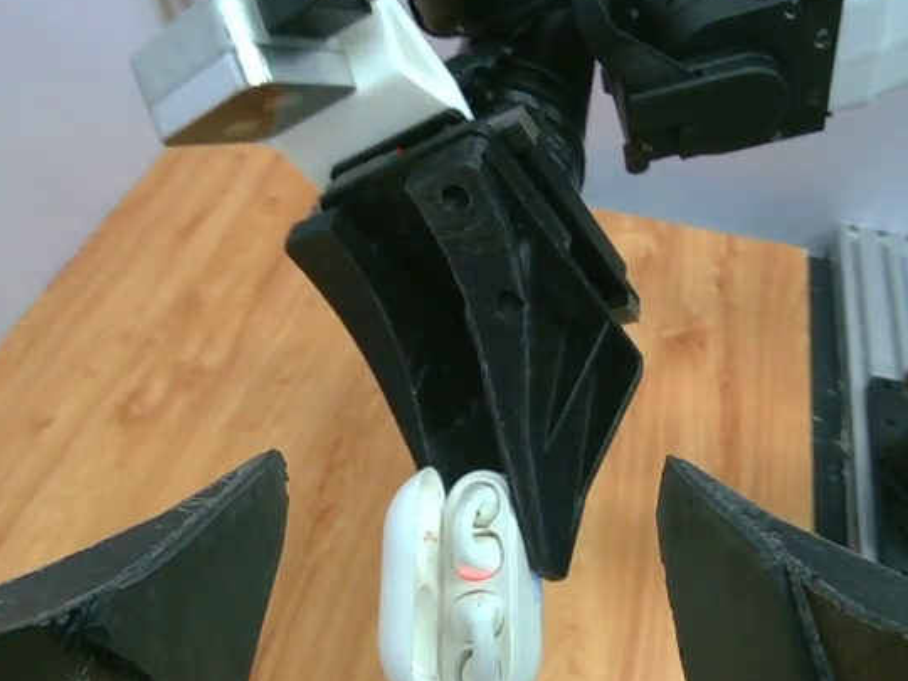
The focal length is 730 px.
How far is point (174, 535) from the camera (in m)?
0.10
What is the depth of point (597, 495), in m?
0.57
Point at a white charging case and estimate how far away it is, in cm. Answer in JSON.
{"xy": [421, 646], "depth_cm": 19.4}
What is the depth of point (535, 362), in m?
0.21
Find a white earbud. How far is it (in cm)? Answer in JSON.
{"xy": [476, 612], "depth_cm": 19.5}
